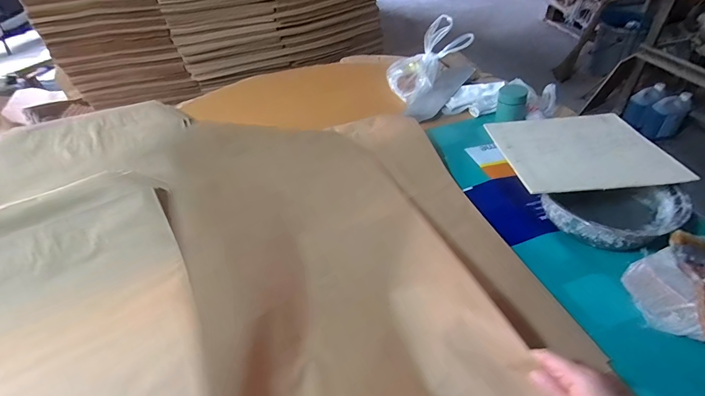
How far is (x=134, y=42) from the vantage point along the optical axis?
1272 mm

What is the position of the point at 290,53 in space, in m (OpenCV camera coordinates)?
(-0.242, -0.566, 1.449)

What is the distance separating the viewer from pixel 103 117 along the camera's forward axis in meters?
0.773

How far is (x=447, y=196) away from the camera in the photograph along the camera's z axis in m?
0.690

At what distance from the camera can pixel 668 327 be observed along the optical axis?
485 mm

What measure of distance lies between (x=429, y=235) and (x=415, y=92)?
1.987ft

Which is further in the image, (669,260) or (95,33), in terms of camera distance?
(95,33)

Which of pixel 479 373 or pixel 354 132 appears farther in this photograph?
pixel 354 132

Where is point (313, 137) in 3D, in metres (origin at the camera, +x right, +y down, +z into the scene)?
(-0.080, -0.126, 0.771)

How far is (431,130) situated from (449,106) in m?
0.119

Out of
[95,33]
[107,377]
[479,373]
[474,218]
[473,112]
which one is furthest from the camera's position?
[95,33]

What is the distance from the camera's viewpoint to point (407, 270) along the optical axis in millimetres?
515

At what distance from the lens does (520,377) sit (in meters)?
0.392

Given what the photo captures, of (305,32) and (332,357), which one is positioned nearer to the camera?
(332,357)

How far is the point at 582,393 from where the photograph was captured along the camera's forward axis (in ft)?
1.144

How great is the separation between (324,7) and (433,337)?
1299mm

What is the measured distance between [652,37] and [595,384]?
2638mm

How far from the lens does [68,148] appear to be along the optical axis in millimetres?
757

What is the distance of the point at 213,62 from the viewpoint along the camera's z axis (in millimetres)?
1386

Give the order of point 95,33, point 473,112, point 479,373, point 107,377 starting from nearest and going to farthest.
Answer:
point 479,373 → point 107,377 → point 473,112 → point 95,33

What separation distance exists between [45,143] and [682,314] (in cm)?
111.3

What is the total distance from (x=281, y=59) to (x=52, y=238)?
42.69 inches

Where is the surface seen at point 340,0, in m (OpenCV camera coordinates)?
(-0.043, -0.736, 1.377)
